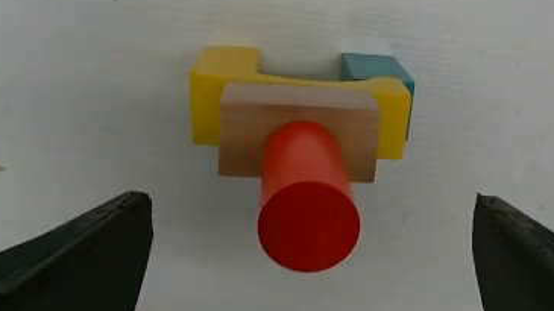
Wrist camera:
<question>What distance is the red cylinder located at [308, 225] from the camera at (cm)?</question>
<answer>13.9 cm from the camera.</answer>
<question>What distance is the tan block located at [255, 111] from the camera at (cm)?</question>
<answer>18.0 cm from the camera.</answer>
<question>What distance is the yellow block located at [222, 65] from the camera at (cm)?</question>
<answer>23.4 cm from the camera.</answer>
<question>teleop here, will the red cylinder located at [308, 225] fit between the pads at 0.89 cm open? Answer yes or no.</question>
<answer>no</answer>
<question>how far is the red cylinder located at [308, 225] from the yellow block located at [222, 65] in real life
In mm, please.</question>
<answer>That's roughly 113 mm.</answer>
